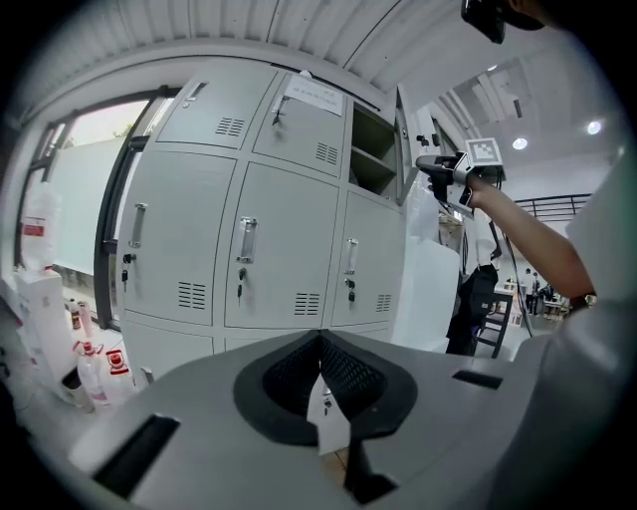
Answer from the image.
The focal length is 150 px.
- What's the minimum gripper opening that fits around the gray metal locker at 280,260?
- roughly 25.3 centimetres
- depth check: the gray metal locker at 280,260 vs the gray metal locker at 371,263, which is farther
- the gray metal locker at 371,263
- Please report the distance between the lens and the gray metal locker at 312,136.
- 39.2 centimetres.
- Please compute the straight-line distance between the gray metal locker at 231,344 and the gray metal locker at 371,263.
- Somewhere around 47.5 centimetres.
